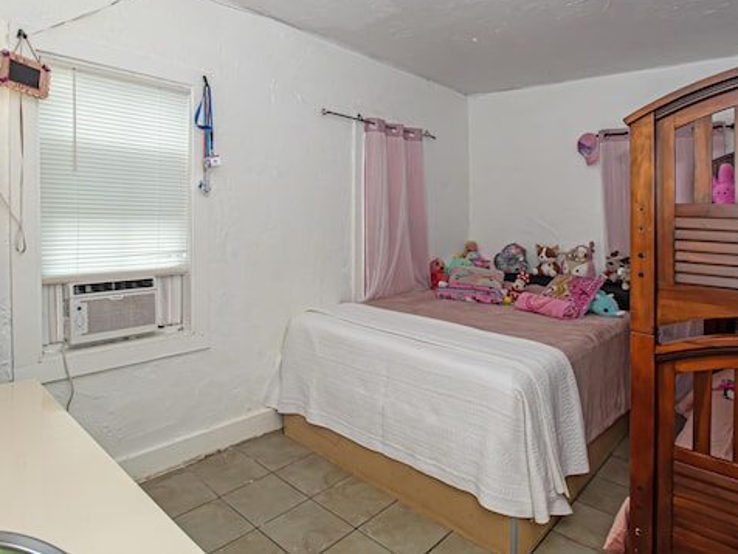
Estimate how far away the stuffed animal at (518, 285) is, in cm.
360.9
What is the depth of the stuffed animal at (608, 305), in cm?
298.6
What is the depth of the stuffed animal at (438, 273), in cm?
390.8
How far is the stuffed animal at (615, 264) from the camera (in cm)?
356.9
